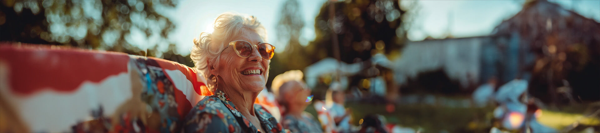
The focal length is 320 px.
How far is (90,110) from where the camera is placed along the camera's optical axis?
1032 millimetres

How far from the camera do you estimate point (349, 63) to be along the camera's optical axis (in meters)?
17.3

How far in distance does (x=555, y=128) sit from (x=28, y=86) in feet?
26.4

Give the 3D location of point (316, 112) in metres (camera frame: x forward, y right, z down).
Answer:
(11.76, 0.60, 1.71)

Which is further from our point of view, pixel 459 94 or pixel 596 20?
pixel 459 94

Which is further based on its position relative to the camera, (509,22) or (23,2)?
(509,22)

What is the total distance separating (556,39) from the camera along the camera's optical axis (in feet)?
27.5

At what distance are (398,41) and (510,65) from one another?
16.8 feet

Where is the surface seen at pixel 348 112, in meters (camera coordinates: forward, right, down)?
(5.21, 0.80, 0.77)

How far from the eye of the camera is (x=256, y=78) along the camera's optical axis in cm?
160

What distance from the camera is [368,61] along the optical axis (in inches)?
649

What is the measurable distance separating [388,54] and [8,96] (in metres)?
16.7

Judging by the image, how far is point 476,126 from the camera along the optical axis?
684 centimetres

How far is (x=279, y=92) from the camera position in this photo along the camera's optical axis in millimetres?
3391

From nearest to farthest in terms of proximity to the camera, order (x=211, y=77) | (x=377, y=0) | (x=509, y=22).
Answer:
(x=211, y=77)
(x=509, y=22)
(x=377, y=0)

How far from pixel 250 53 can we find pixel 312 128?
5.93 feet

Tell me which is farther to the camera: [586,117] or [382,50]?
[382,50]

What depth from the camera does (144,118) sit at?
4.17ft

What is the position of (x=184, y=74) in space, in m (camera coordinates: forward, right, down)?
(1.63, -0.60, 0.04)

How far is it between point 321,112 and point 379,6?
41.2ft

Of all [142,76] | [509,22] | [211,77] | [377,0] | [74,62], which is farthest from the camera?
[377,0]

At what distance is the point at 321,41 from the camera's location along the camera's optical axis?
63.3 feet

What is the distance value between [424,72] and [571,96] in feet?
36.8
